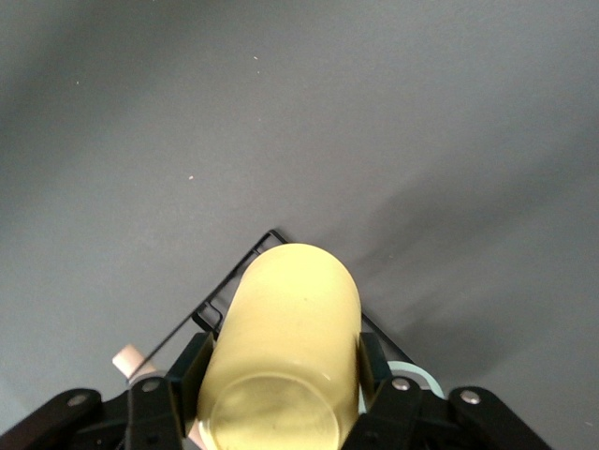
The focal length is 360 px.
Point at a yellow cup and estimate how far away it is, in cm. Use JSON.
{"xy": [279, 388], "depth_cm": 11.2}
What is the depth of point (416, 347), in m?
0.364
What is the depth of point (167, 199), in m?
0.372
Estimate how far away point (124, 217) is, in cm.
38.2
